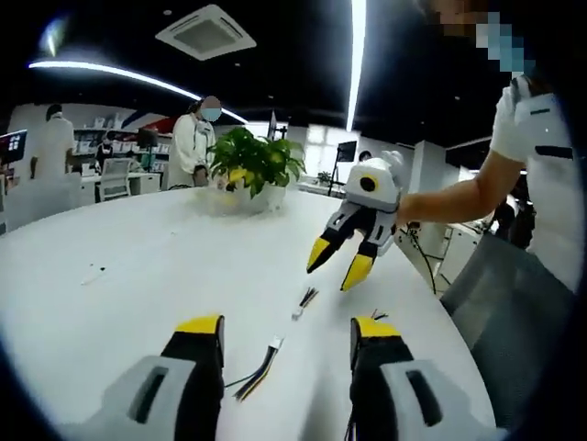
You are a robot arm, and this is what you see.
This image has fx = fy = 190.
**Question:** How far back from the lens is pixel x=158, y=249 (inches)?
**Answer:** Around 12.4 in.

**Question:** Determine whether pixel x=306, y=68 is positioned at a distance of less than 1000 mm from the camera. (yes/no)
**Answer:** No.

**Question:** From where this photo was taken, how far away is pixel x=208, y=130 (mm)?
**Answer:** Around 1396 mm.

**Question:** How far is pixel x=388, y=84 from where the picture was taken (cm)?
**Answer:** Around 242.1 cm.

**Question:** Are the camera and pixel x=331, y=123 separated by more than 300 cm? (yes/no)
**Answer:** Yes.

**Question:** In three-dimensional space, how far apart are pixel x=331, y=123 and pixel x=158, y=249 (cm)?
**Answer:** Around 567.1 cm.

